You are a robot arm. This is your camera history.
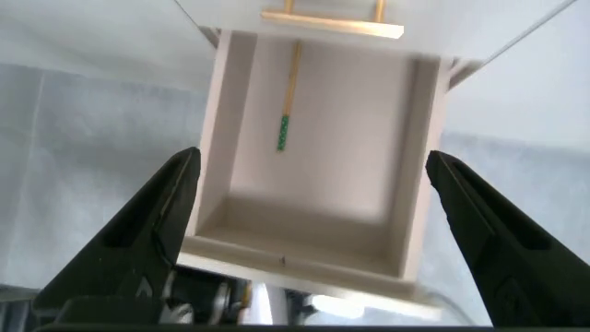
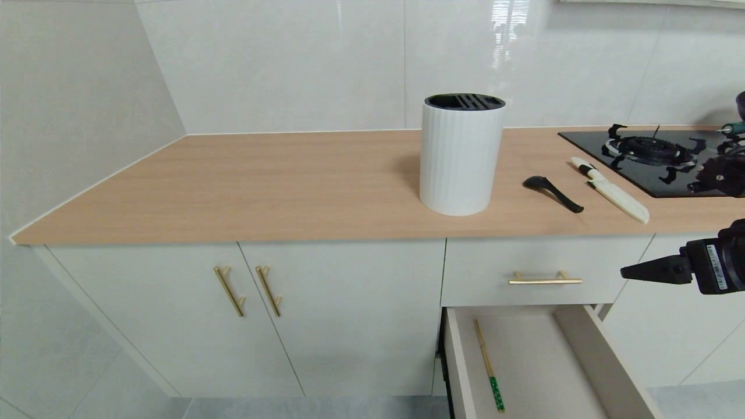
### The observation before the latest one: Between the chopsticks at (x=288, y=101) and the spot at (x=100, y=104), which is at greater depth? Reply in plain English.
When the chopsticks at (x=288, y=101) and the spot at (x=100, y=104) are compared by camera distance, the farther is the spot at (x=100, y=104).

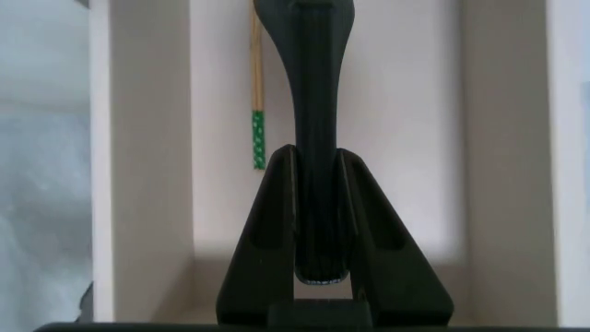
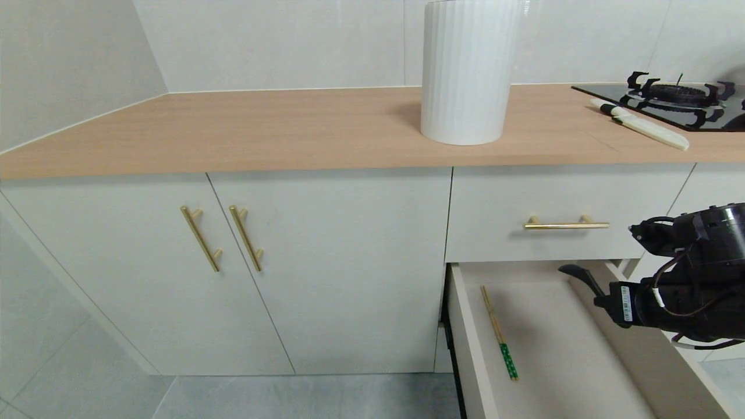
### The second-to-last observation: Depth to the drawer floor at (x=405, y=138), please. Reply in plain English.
Along the camera's viewing axis, the drawer floor at (x=405, y=138) is 349 mm out.

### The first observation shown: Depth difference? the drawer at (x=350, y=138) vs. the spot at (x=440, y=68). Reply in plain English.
Relative to the spot at (x=440, y=68), the drawer at (x=350, y=138) is further back by 144 mm.

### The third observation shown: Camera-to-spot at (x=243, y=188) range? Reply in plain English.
The spot at (x=243, y=188) sits 371 mm from the camera.

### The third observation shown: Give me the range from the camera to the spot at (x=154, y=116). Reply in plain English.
From the lens, the spot at (x=154, y=116) is about 296 mm away.

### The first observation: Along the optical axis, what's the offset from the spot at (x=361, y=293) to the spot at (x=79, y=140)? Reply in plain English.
The extra depth of the spot at (x=79, y=140) over the spot at (x=361, y=293) is 641 mm.

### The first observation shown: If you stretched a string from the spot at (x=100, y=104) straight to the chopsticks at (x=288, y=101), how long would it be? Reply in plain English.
The direct distance between the spot at (x=100, y=104) and the chopsticks at (x=288, y=101) works out to 777 mm.

